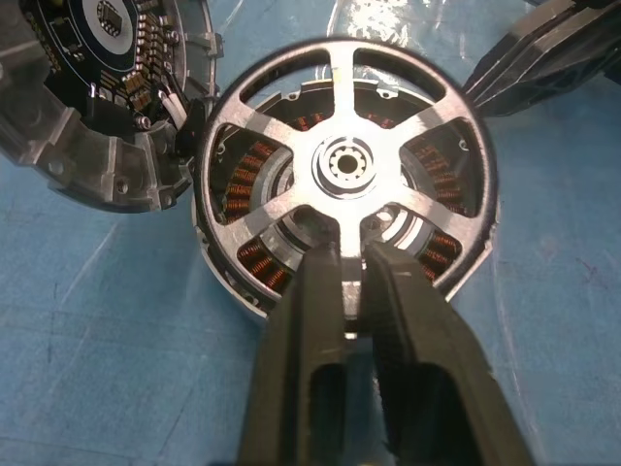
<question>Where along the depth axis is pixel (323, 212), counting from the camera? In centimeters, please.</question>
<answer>10.0 centimetres.</answer>
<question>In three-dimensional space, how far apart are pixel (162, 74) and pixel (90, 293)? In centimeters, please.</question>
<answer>8.3 centimetres.</answer>
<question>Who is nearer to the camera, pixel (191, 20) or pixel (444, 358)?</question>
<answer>Pixel (444, 358).</answer>
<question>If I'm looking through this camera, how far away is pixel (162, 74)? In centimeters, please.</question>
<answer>11.2 centimetres.</answer>
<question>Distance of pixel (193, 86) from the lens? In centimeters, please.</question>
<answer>12.1 centimetres.</answer>
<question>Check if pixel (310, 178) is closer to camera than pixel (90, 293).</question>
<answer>Yes.</answer>
